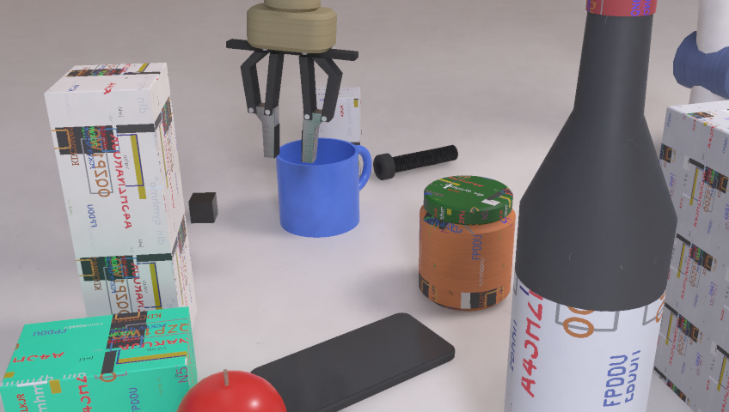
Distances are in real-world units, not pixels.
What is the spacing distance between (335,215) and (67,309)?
0.27 meters

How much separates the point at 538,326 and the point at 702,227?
0.17 m

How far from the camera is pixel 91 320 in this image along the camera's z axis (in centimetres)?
52.9

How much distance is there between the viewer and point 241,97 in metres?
1.25

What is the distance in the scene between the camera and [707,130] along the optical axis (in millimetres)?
474

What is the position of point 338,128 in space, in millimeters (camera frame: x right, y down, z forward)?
(-31, -92, 900)

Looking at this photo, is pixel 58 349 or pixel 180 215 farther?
pixel 180 215

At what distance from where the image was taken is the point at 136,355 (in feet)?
1.61

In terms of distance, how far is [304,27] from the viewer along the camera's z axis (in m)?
0.61

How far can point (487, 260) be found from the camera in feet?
2.03

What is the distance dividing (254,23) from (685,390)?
1.393 feet

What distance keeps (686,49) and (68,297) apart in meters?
0.72

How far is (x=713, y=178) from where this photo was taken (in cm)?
47.3

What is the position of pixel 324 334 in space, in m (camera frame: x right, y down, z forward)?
(-0.032, 0.104, 0.615)

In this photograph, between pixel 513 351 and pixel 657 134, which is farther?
pixel 657 134

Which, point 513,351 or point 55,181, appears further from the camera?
point 55,181

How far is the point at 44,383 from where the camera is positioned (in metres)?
0.47
